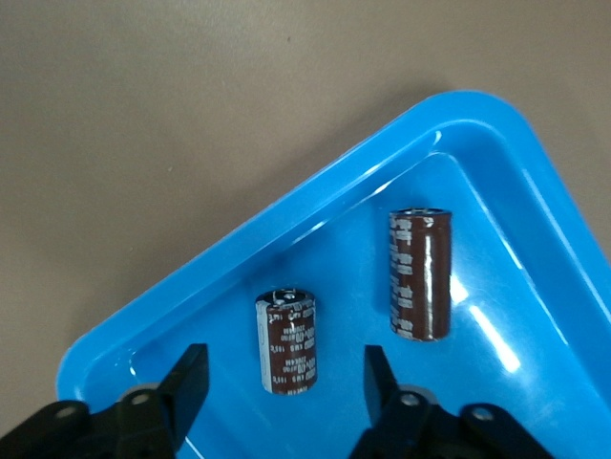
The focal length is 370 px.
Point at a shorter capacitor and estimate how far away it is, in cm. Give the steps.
Location: (287, 340)
Edge pixels: (285, 290), (287, 394)
Apparent span = √((287 − 285)² + (394 − 290)²) = 104 px
True span ≈ 5.1 cm
Distance = focal length × true span / apparent span = 370 × 5.1 / 104 = 18.1 cm
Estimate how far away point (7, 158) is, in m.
0.197
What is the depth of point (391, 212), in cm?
17.8
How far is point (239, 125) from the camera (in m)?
0.191
